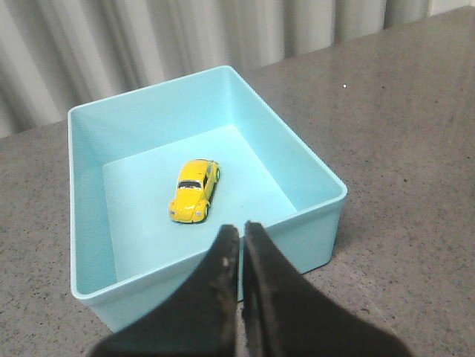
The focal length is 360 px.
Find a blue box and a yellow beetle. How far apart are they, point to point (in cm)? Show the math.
Blue box: pixel (132, 139), depth ≈ 54.8 cm
Yellow beetle: pixel (198, 178), depth ≈ 45.4 cm
Difference across the image ≈ 12.1 cm
Depth difference = 54.8 - 45.4 = 9.4 cm
Distance = sqrt(difference across the image^2 + depth difference^2) = sqrt(12.1^2 + 9.4^2) = 15.3 cm
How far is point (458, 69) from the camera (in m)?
0.662
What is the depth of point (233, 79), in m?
0.530
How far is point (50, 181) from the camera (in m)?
0.542
